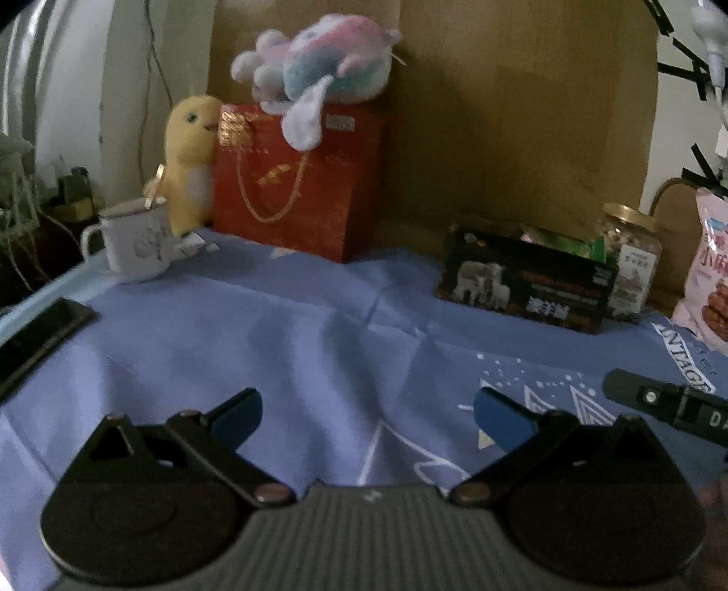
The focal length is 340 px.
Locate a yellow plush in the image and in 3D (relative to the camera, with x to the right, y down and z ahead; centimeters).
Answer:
[191, 164], at (-26.2, -20.9, 40.3)

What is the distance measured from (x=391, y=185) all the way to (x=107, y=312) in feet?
1.335

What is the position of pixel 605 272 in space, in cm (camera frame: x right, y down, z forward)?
(24.7, -4.0, 29.8)

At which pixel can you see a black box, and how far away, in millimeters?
(528, 283), 327 millimeters

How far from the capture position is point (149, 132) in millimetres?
510

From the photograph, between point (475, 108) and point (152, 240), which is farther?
point (475, 108)

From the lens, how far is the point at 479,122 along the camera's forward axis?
15.82 inches

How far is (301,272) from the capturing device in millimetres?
367

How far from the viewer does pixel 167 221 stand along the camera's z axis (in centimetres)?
33.6

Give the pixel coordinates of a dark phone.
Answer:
(36, 336)

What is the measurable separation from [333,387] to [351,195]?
0.247m

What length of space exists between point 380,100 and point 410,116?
0.167ft

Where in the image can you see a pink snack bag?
(707,272)

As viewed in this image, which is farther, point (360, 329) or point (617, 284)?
point (617, 284)

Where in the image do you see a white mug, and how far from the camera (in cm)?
(132, 245), 29.6 cm

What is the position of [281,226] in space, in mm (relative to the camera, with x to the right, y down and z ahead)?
(-118, -107, 413)

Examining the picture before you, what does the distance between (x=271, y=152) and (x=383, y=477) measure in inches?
14.95

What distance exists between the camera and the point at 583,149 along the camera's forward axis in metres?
0.373

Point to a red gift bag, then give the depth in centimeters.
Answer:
[300, 186], 38.5 centimeters

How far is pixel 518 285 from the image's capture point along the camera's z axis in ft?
1.082

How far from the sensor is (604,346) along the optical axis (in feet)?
0.992

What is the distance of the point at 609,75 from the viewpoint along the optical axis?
0.989 feet

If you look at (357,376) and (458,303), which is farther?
(458,303)
